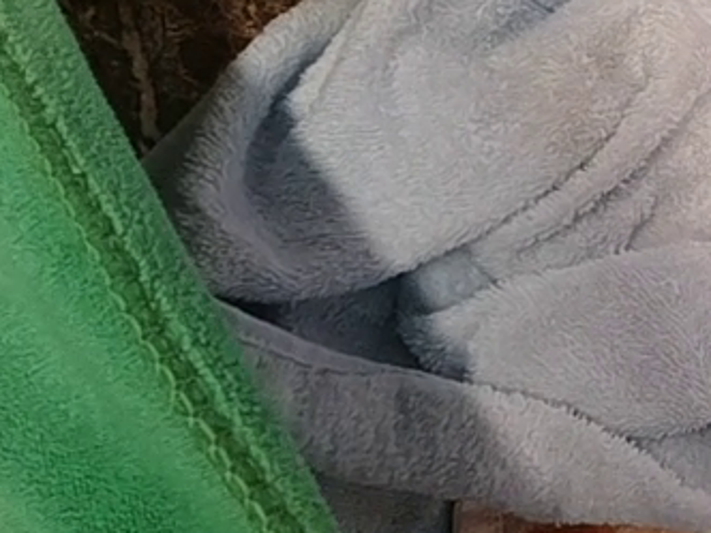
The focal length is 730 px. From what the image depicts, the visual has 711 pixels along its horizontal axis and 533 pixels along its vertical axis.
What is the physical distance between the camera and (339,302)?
0.642 feet

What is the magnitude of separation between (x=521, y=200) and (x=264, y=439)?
0.107 metres

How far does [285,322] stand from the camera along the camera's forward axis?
18.6 cm

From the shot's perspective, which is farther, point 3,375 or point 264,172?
point 264,172

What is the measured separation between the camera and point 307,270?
0.182 metres

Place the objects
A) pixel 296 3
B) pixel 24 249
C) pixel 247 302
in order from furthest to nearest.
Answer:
1. pixel 296 3
2. pixel 247 302
3. pixel 24 249

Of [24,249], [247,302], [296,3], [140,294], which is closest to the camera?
[140,294]

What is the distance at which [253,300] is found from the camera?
0.590ft

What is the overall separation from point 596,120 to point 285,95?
87 mm

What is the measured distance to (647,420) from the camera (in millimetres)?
175

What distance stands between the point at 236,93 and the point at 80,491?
0.112 metres

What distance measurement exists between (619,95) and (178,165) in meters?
0.121

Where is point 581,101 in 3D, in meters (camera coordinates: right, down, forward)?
(0.060, -0.044, 0.187)

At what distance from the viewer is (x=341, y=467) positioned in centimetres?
17.3

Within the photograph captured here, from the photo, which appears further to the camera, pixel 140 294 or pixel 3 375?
pixel 3 375

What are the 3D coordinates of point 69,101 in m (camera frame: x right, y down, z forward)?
(-0.046, -0.027, 0.111)

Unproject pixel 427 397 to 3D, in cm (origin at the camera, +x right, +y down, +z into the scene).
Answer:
(1.7, 3.2, 17.7)

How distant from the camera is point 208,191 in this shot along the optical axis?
183 mm

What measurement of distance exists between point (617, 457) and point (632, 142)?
84mm

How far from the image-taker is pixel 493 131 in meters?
0.184

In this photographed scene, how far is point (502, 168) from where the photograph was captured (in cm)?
18.2

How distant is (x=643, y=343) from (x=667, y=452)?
29 mm

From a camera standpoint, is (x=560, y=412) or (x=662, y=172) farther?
(x=662, y=172)
